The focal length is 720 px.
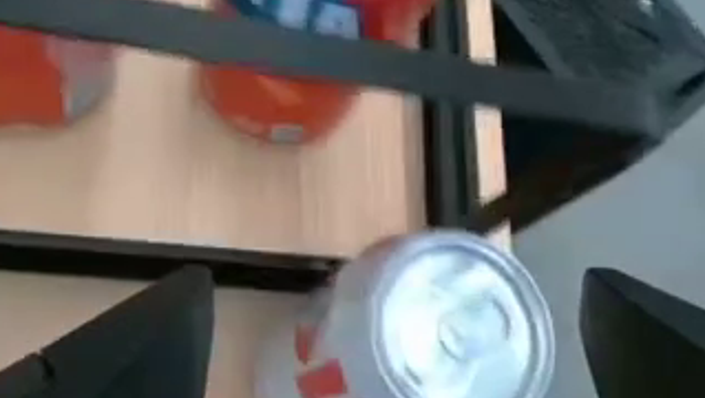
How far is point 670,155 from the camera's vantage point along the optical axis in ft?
5.152

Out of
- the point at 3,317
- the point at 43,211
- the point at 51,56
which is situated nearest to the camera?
the point at 51,56

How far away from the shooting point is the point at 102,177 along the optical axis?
0.252 meters

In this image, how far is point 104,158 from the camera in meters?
0.255

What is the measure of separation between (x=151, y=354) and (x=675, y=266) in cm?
153.7

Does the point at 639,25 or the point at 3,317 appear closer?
the point at 3,317

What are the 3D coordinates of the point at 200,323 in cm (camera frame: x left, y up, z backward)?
(2.1, -1.7, -9.7)

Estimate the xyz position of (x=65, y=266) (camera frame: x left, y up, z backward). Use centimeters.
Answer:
(11.5, -2.7, -28.4)

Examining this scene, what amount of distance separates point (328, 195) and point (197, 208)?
5.1cm

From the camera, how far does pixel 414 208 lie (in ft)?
0.984

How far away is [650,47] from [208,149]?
2.323 feet

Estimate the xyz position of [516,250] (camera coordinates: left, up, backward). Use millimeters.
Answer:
(-300, -95, -1343)

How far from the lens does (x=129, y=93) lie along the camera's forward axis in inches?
10.49

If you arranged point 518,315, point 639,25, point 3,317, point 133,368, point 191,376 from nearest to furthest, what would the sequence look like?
point 133,368 → point 191,376 → point 518,315 → point 3,317 → point 639,25

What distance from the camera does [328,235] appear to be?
0.274 m

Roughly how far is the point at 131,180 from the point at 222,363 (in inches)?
3.39

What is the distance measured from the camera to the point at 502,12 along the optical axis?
0.773m

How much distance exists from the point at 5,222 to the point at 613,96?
19.2cm

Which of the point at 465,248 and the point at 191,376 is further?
the point at 465,248

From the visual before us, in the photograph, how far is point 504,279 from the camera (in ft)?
0.642

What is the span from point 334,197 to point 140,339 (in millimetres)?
204

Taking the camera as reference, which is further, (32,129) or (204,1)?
(204,1)

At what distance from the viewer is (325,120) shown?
0.270 m
